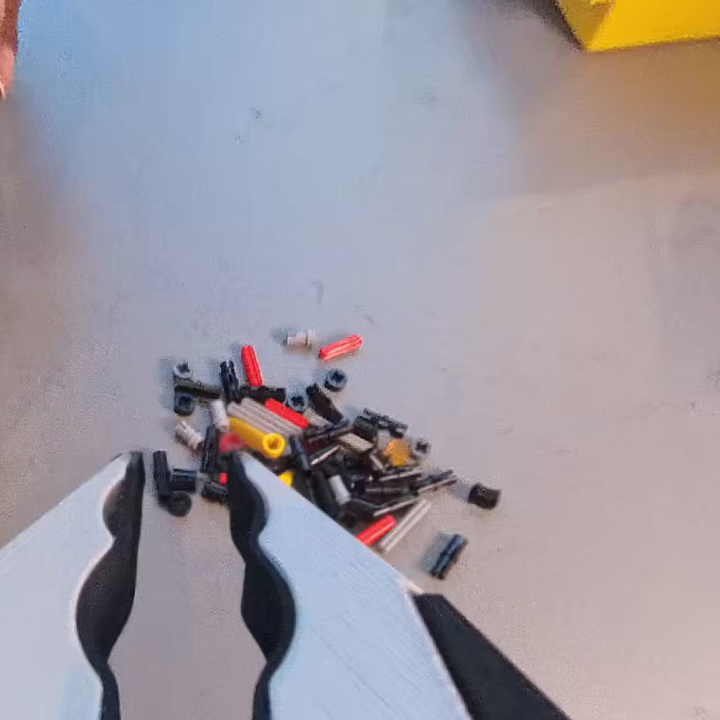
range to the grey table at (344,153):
31 cm.
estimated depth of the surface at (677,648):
22 cm.
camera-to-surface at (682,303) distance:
31 cm.
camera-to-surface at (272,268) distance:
27 cm.
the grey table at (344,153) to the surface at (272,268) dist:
7 cm.
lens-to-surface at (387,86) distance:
34 cm.
